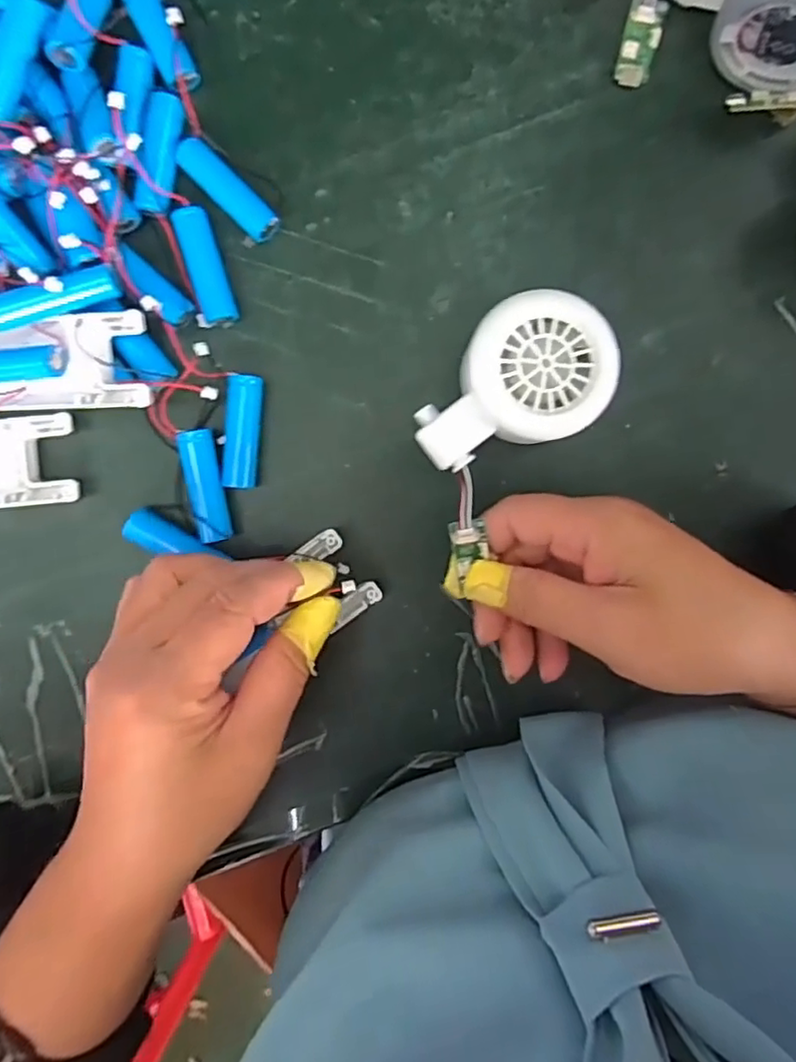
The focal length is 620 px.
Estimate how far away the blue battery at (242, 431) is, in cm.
28.1
